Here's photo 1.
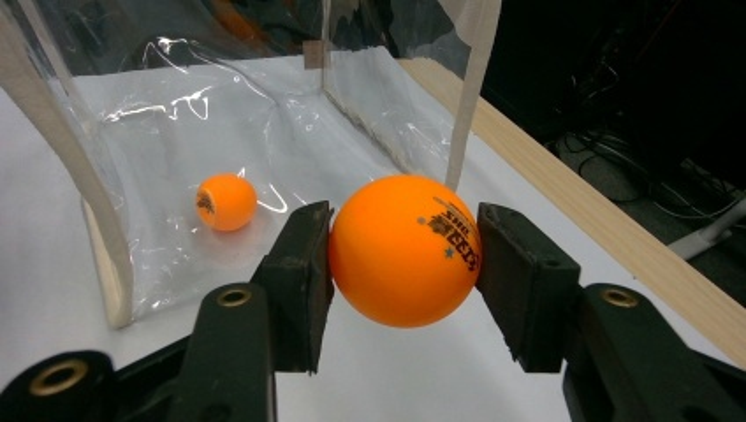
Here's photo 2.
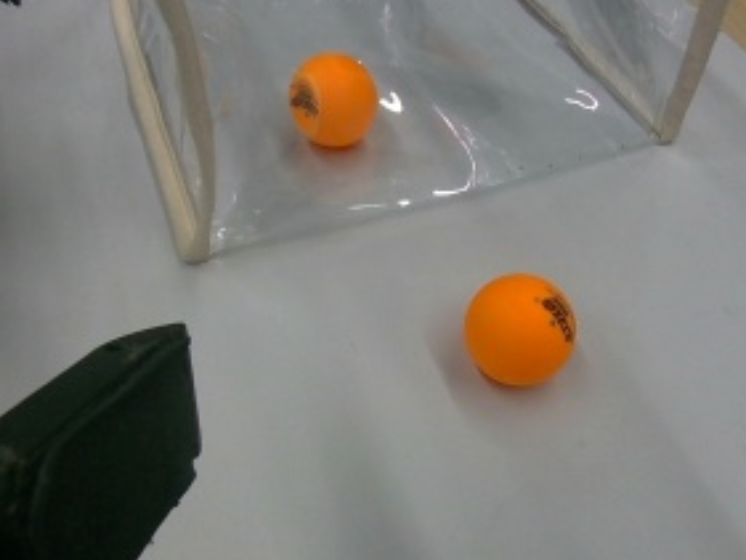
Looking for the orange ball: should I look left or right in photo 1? left
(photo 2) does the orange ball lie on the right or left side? right
